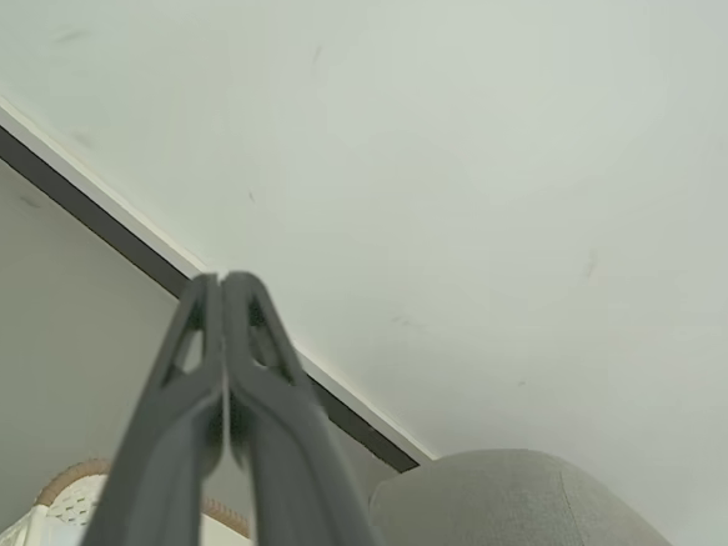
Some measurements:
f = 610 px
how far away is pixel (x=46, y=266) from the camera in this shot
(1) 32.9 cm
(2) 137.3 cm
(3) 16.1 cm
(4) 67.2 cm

4

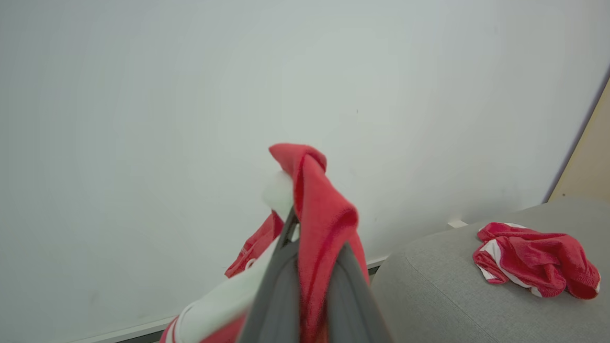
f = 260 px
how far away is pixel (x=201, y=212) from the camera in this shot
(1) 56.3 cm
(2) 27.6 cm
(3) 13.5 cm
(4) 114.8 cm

1

